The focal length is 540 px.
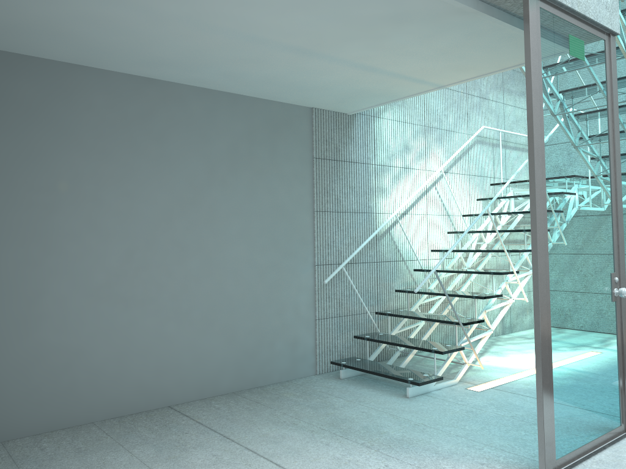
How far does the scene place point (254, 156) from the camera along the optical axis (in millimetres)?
3763

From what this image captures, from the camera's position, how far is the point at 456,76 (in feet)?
11.1

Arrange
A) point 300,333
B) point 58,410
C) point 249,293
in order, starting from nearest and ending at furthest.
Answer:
point 58,410, point 249,293, point 300,333

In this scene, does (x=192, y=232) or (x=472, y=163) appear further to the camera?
(x=472, y=163)

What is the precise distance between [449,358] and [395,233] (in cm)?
128

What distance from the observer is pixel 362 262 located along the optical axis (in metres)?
4.36

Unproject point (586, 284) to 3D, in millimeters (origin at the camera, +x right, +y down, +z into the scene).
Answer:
(1279, 323, 2532)

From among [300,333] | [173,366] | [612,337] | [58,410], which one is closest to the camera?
[612,337]

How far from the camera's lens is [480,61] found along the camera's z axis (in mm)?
3111

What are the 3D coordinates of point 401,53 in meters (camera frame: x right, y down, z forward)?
(0.48, -0.88, 2.95)

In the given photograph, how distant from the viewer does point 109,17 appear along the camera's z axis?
7.95 ft

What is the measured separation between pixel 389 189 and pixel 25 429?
10.1 feet

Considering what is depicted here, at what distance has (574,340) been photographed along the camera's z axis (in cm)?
244

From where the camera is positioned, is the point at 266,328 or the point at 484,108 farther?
the point at 484,108

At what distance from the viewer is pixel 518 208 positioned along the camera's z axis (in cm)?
544

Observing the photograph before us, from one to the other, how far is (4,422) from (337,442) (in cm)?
168

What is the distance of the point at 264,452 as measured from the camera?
254 cm

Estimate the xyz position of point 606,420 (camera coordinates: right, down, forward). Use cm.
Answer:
(140, 98, 259)

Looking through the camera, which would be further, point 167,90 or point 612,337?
point 167,90

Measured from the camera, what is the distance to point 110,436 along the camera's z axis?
279cm

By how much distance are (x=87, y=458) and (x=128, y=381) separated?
67cm

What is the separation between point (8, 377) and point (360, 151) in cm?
287

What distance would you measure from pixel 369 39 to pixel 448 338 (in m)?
3.18
